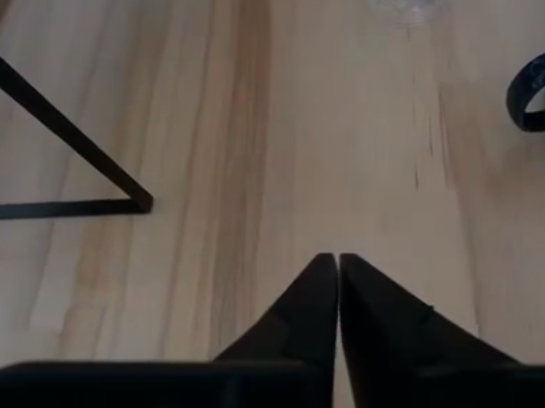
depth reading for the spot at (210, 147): 11.8 inches
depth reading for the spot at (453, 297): 8.7 inches
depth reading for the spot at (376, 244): 9.6 inches
